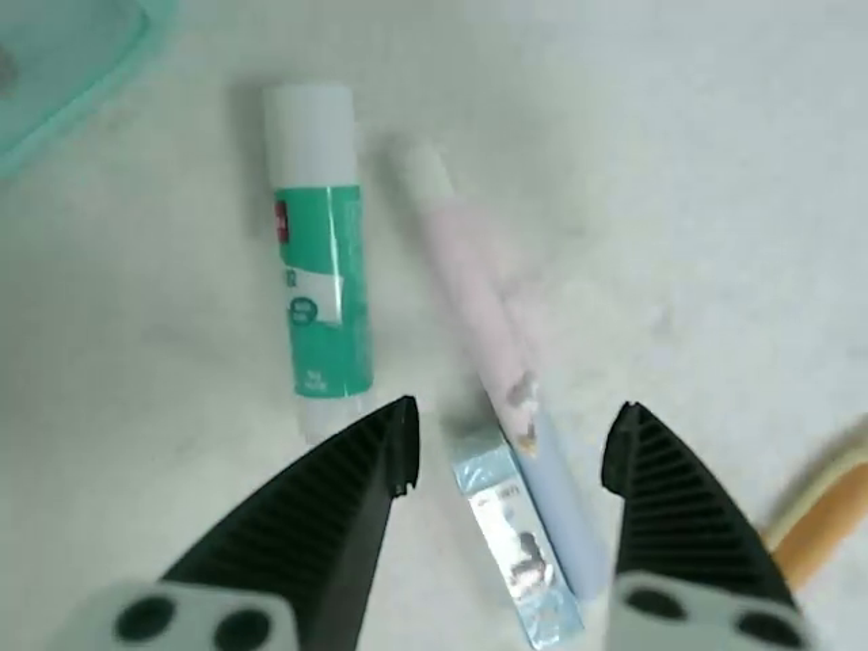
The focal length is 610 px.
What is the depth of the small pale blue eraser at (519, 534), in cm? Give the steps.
Real size ≈ 1.6 cm
Edge pixels: (489, 548), (542, 524)
Apparent size = sqrt((542 - 489)^2 + (548 - 524)^2) = 58 px
Distance from the camera = focal length * real size / apparent size = 610 * 1.6 / 58 = 16.8 cm
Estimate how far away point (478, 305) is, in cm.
16.1
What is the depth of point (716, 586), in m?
0.076
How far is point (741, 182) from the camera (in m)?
0.167
